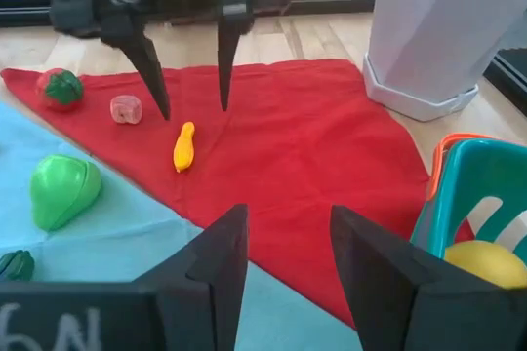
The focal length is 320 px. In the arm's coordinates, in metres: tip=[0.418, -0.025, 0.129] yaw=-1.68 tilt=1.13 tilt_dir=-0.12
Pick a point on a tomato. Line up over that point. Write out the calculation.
Tomato: at (60, 87)
Spot straight below the gripper: (270, 343)
Offset right in the image ≈ -0.215 m
Offset up in the image ≈ 0.230 m
Image right, in the arm's axes = (cos(yaw), sin(yaw)) = (cos(-1.68), sin(-1.68)) = (-0.109, -0.994)
Image up, in the arm's axes = (-sin(yaw), cos(yaw)) = (0.994, -0.109)
Move = offset right * image right + offset up * image up = -0.215 * (-0.109, -0.994) + 0.230 * (0.994, -0.109) = (0.252, 0.189) m
New position = tip + move = (0.418, -0.025) + (0.252, 0.189) = (0.670, 0.164) m
Distance to move = sqrt(0.252^2 + 0.189^2) = 0.315 m
Lined up before the move (within 0.02 m)? 0.315 >= 0.02, so no
